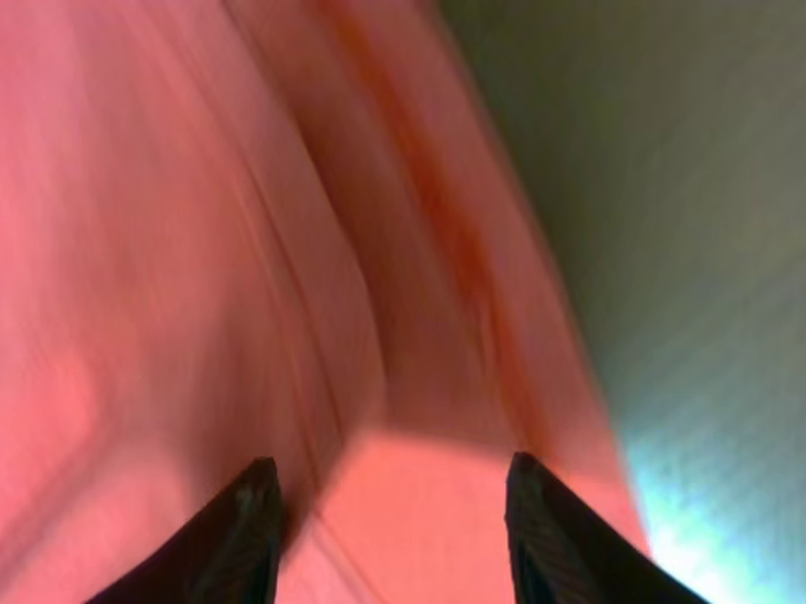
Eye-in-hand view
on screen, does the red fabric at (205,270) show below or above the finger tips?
above

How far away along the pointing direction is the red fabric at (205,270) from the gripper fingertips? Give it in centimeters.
about 3.8 cm

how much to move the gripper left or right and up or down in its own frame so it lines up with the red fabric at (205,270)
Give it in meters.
left: 0.040 m, then up: 0.028 m

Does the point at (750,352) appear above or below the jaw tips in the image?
above

